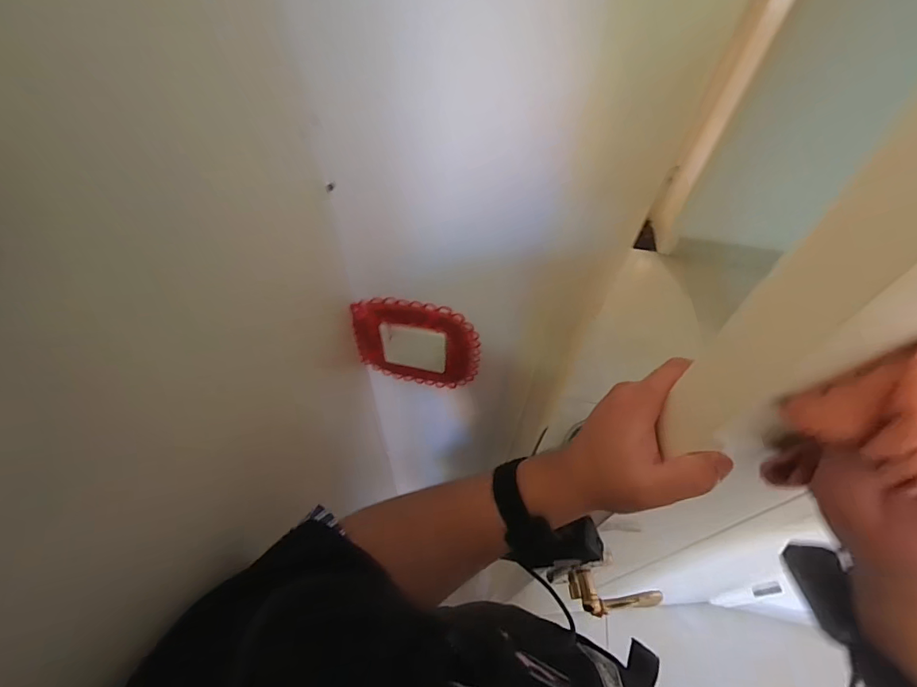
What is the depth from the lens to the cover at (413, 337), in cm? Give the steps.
Edge pixels: (352, 329), (481, 352)
Actual span parallel to the image plane ≈ 17.3 cm
Apparent span = √((481 − 352)² + (352 − 329)²) = 131 px
Focal length ≈ 420 px
Depth = focal length × actual span / apparent span = 420 × 17.3 / 131 = 55.5 cm
